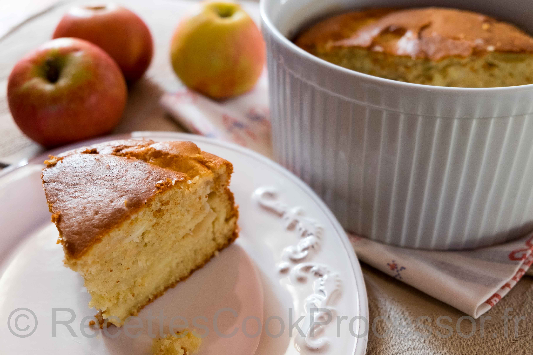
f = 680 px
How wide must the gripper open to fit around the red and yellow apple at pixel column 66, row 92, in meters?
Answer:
0.075 m
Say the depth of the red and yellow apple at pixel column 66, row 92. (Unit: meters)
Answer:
0.426 m
